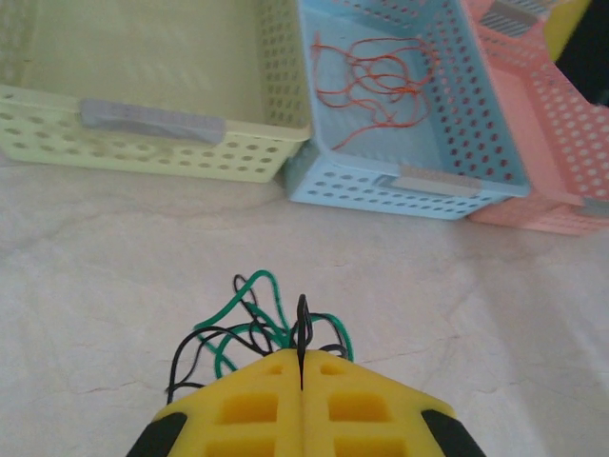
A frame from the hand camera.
which farther point column 548, row 234 vs point column 240, row 55: point column 548, row 234
viewer distance to point column 577, row 371: 369 millimeters
camera range to point column 499, row 268: 387 millimeters
3D dist point column 240, row 55 to point column 579, row 176: 445 millimeters
